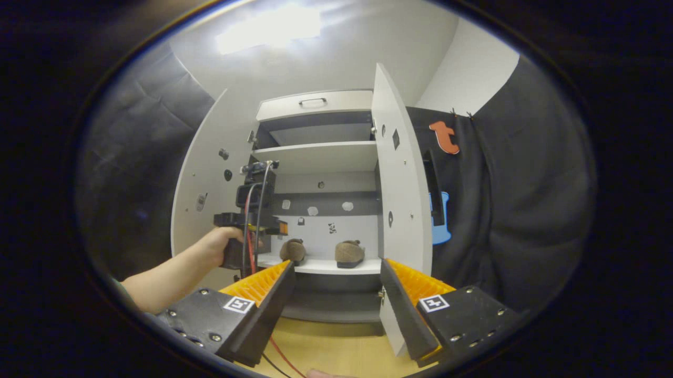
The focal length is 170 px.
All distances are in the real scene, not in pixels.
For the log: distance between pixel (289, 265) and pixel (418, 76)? 236.1 centimeters.
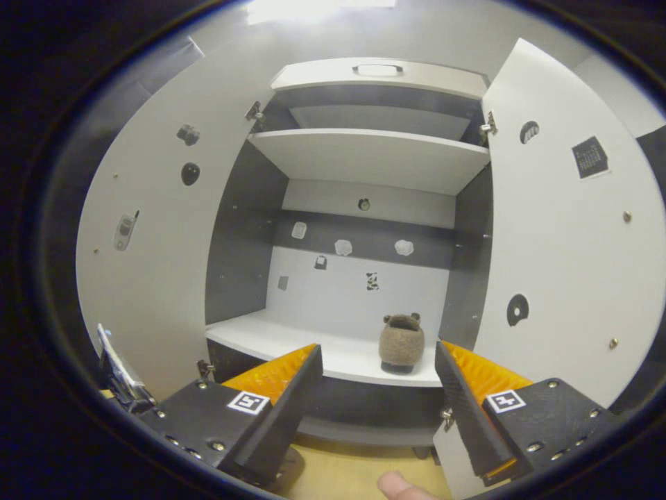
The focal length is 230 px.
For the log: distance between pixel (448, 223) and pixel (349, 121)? 43.5 centimeters.
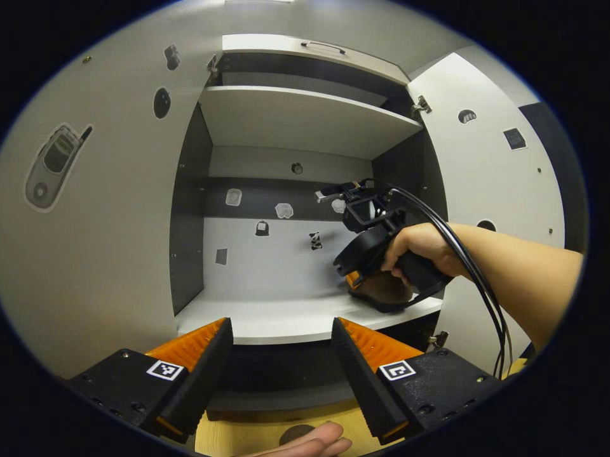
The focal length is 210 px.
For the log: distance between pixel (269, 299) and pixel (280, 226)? 21.1 centimeters.
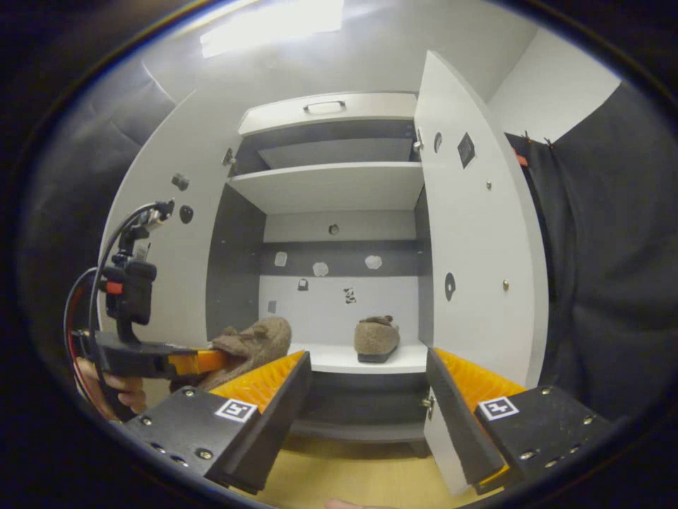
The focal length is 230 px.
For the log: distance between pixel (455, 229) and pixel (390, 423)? 46.0 centimeters.
